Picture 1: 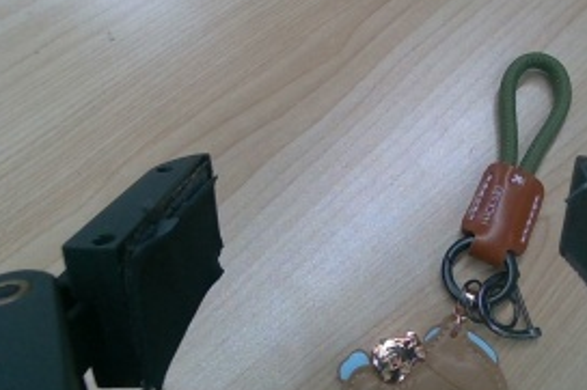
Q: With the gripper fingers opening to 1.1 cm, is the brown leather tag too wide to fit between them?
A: Yes
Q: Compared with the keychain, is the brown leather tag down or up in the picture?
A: Up
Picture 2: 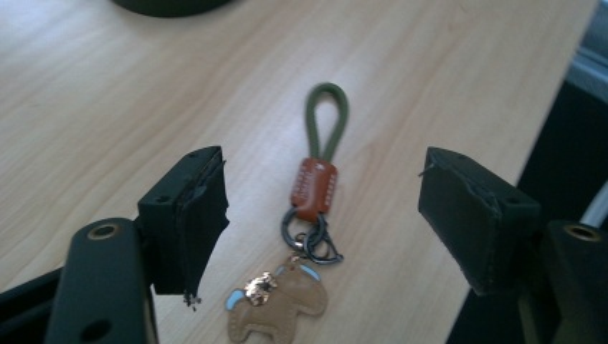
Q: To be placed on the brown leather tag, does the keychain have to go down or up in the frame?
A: Up
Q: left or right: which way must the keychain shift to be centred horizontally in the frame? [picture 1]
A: Left
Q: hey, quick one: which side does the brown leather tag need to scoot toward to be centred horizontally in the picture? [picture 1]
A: Left
